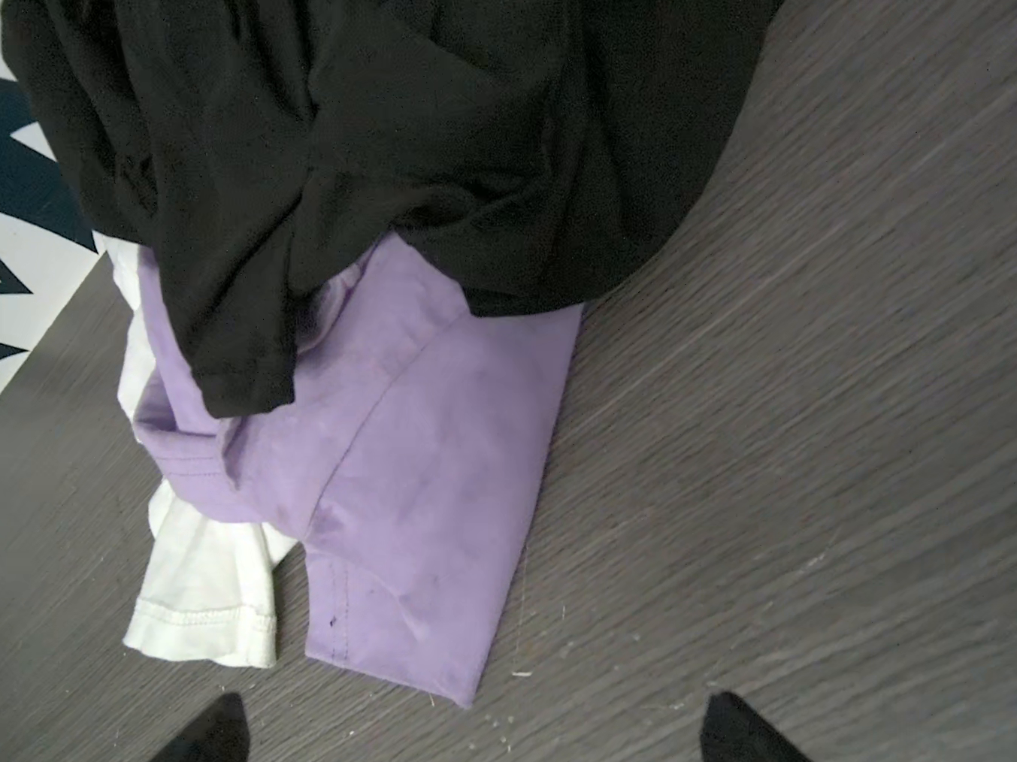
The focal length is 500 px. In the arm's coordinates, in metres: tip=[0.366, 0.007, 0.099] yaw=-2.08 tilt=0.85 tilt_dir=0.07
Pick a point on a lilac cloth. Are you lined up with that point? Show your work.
Lilac cloth: pixel (394, 469)
Where the gripper would land if it went straight down: (610, 642)
Error right in the image: about -0.070 m
Error up in the image: about 0.055 m
Image right, in the arm's axes = (cos(yaw), sin(yaw)) = (cos(-2.08), sin(-2.08)) = (-0.487, -0.873)
Image up, in the arm's axes = (-sin(yaw), cos(yaw)) = (0.873, -0.487)
Move = error right * image right + error up * image up = -0.070 * (-0.487, -0.873) + 0.055 * (0.873, -0.487) = (0.082, 0.034) m
Target = tip + move = (0.366, 0.007) + (0.082, 0.034) = (0.448, 0.041) m
Distance to move = sqrt(0.082^2 + 0.034^2) = 0.089 m
Lined up (within 0.02 m)? 0.089 >= 0.02, so no
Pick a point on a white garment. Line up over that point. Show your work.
White garment: pixel (204, 613)
Where the gripper would land if it went straight down: (610, 642)
Error right in the image: about -0.173 m
Error up in the image: about 0.002 m
Image right, in the arm's axes = (cos(yaw), sin(yaw)) = (cos(-2.08), sin(-2.08)) = (-0.487, -0.873)
Image up, in the arm's axes = (-sin(yaw), cos(yaw)) = (0.873, -0.487)
Move = error right * image right + error up * image up = -0.173 * (-0.487, -0.873) + 0.002 * (0.873, -0.487) = (0.086, 0.150) m
Target = tip + move = (0.366, 0.007) + (0.086, 0.150) = (0.452, 0.157) m
Distance to move = sqrt(0.086^2 + 0.150^2) = 0.173 m
Already lined up (within 0.02 m)? 0.173 >= 0.02, so no
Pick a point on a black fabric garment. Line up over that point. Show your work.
Black fabric garment: pixel (268, 118)
Where the gripper would land if it went straight down: (610, 642)
Error right in the image: about -0.072 m
Error up in the image: about 0.151 m
Image right, in the arm's axes = (cos(yaw), sin(yaw)) = (cos(-2.08), sin(-2.08)) = (-0.487, -0.873)
Image up, in the arm's axes = (-sin(yaw), cos(yaw)) = (0.873, -0.487)
Move = error right * image right + error up * image up = -0.072 * (-0.487, -0.873) + 0.151 * (0.873, -0.487) = (0.167, -0.011) m
Target = tip + move = (0.366, 0.007) + (0.167, -0.011) = (0.533, -0.004) m
Distance to move = sqrt(0.167^2 + (-0.011)^2) = 0.167 m
Already lined up (within 0.02 m)? 0.167 >= 0.02, so no
